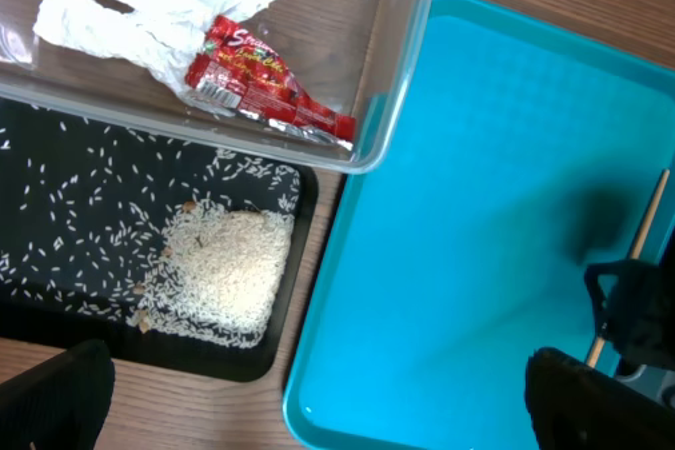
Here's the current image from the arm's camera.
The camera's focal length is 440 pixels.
Along the approach direction, how far is the red wrapper past the fingertips?
Approx. 26.4 cm.
how much further forward from the jaw tips to the black tray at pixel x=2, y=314
Approx. 20.7 cm.
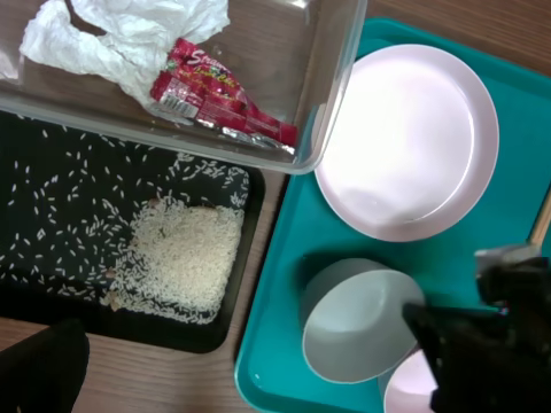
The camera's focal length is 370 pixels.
Along the approach direction, how far is the red wrapper past the fingertips?
Approx. 26.4 cm.
how much further forward from the jaw tips to the white plate at pixel x=405, y=171
Approx. 28.4 cm.
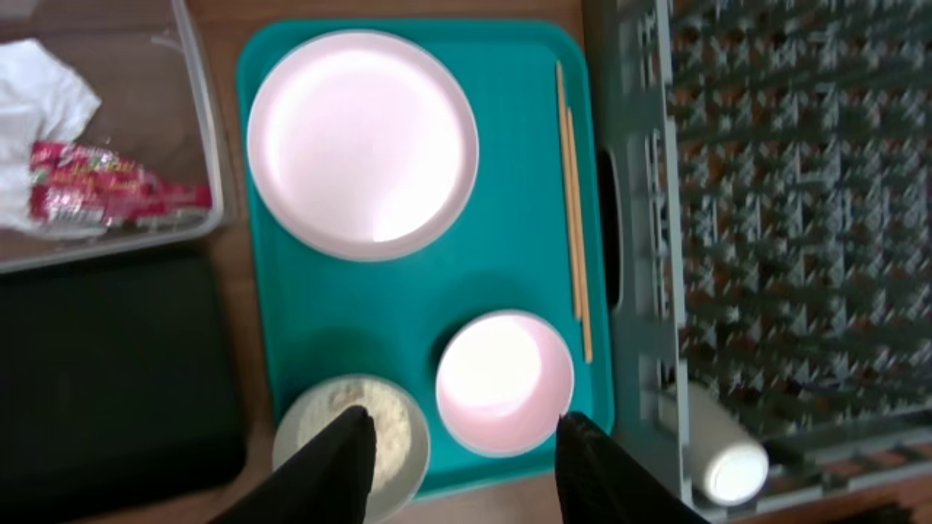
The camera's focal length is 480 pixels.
Along the approach direction, how far is the red wrapper past the fingertips?
Approx. 26.0 cm.
how much further forward from the jaw tips to the bowl at pixel x=506, y=377
Approx. 26.4 cm.
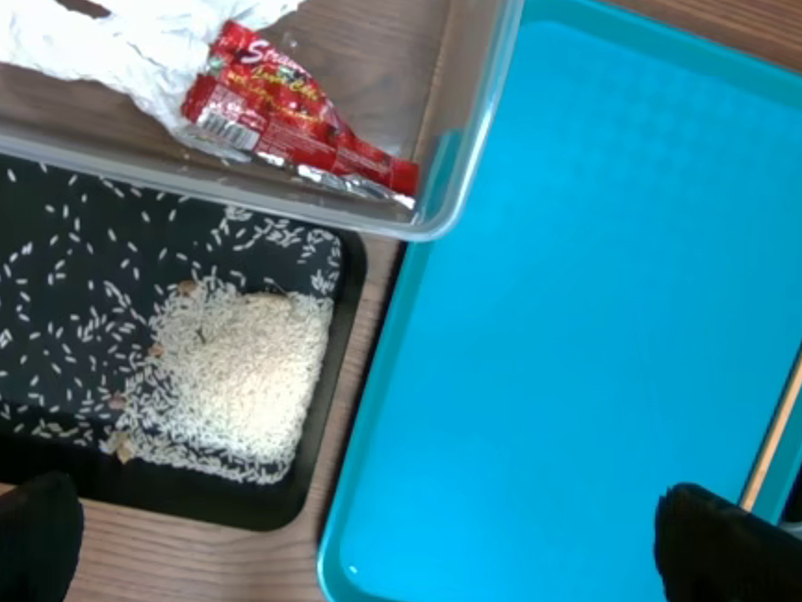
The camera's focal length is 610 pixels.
Along the approach direction, how far is the red wrapper past the fingertips?
Approx. 26.5 cm.
